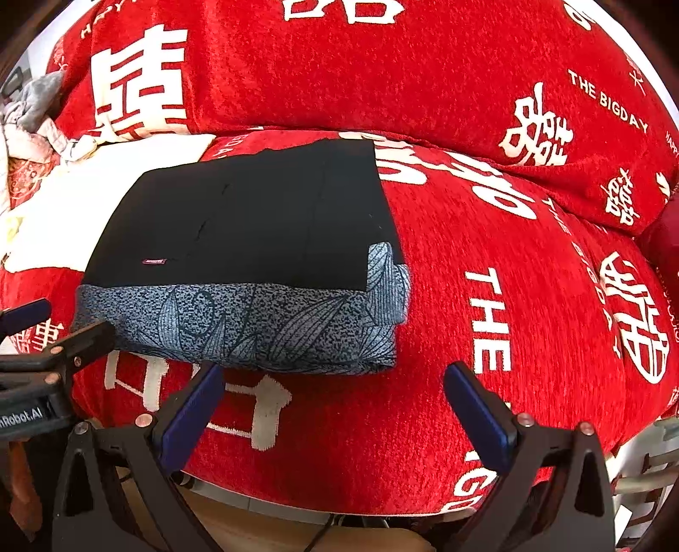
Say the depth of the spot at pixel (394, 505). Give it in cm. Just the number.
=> 15.2
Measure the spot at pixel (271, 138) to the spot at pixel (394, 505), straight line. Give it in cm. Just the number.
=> 52.4
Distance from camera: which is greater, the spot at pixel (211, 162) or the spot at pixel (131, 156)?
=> spot at pixel (131, 156)
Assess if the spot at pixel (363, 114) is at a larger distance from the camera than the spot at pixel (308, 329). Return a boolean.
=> true
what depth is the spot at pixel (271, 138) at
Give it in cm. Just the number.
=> 39.4
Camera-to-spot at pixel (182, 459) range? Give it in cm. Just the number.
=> 6.2
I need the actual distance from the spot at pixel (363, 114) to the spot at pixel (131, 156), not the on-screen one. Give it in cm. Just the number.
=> 47.4
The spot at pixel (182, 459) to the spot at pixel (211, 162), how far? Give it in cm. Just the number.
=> 24.8
